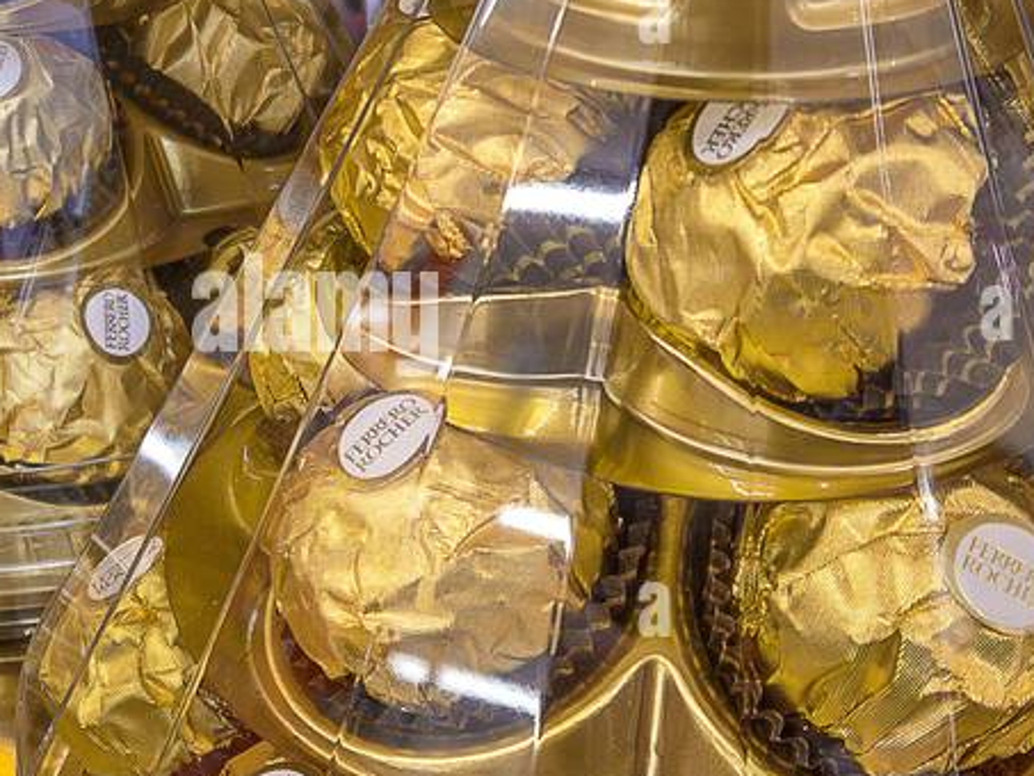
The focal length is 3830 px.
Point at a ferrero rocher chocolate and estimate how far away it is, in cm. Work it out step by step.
Location: (802, 233)
Edge pixels: (631, 291), (984, 179)
Apparent size = √((984 − 631)² + (291 − 179)²) = 370 px
Real size ≈ 3.3 cm
Distance = focal length × real size / apparent size = 3830 × 3.3 / 370 = 34.2 cm
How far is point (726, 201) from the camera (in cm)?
34.2
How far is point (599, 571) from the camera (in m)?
0.351
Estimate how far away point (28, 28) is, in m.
0.437
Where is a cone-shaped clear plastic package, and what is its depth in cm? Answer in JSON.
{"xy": [722, 498], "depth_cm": 35.1}
